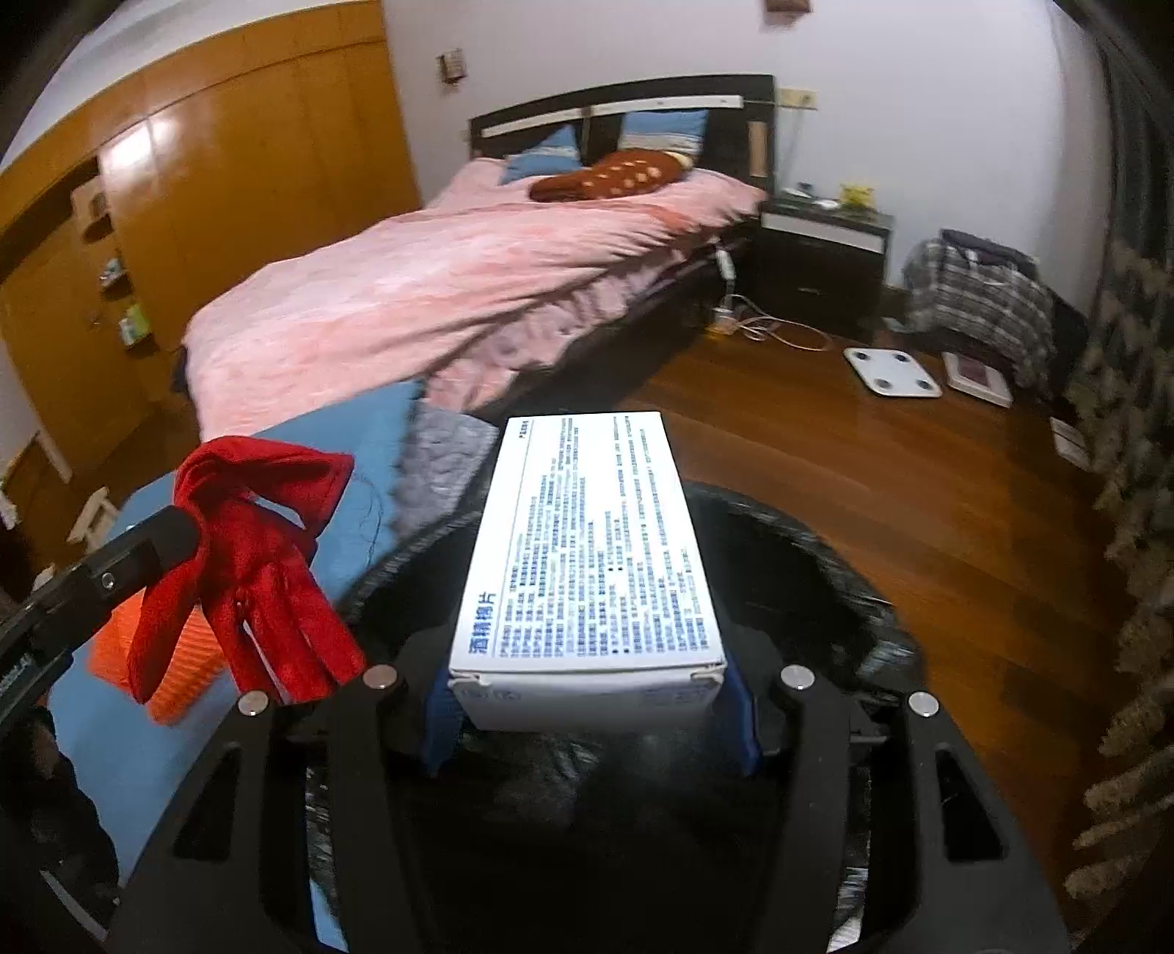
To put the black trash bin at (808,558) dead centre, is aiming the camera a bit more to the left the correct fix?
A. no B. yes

A

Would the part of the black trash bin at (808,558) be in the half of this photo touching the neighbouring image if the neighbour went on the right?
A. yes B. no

A

